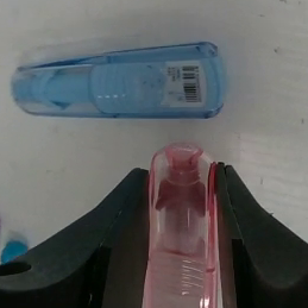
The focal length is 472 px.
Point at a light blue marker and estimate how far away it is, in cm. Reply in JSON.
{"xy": [121, 80], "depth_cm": 17.0}
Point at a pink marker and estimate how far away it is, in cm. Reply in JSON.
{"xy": [177, 269], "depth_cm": 15.3}
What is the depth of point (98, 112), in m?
0.18
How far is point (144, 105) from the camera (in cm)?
17.1
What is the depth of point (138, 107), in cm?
17.2
